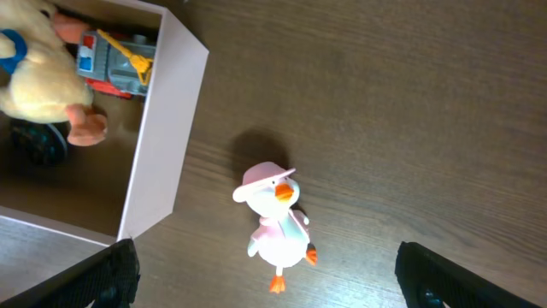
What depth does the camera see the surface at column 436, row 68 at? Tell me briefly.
Approximately 0.290 m.

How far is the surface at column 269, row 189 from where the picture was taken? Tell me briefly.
I'd say 0.256 m.

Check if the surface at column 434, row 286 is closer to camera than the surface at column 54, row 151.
Yes

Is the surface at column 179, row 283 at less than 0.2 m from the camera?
No

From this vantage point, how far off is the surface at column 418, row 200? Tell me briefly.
Depth: 0.300 m.

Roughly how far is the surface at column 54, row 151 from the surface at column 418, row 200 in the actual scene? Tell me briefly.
Somewhere around 0.393 m.

